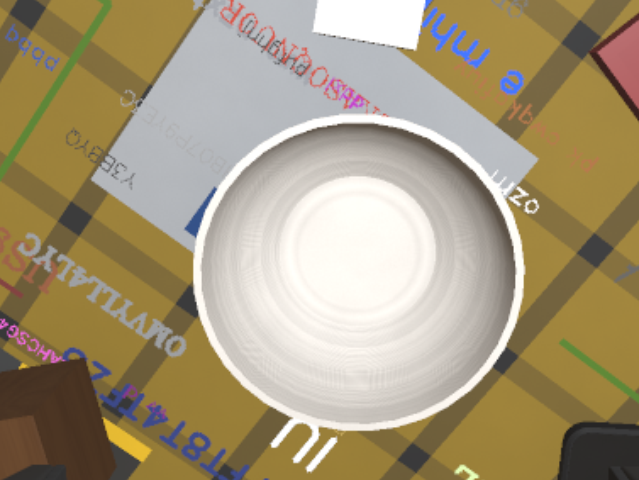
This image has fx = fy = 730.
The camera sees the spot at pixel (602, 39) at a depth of 278 millimetres.
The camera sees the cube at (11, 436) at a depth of 274 millimetres.
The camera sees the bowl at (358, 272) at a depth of 302 millimetres.
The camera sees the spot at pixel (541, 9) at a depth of 276 millimetres.
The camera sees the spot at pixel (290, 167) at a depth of 281 millimetres.
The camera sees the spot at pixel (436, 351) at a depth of 292 millimetres.
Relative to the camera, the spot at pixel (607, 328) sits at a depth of 307 millimetres.
